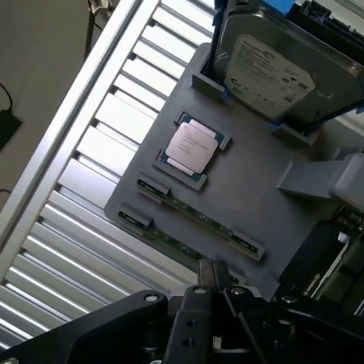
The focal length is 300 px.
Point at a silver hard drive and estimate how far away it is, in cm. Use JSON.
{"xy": [280, 68], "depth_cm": 19.7}
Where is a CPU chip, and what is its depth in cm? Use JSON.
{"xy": [192, 145], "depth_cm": 29.3}
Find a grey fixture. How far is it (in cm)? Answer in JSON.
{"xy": [249, 190], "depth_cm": 30.8}
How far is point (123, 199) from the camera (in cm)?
31.2
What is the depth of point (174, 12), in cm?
31.2
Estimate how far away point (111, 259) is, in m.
0.33
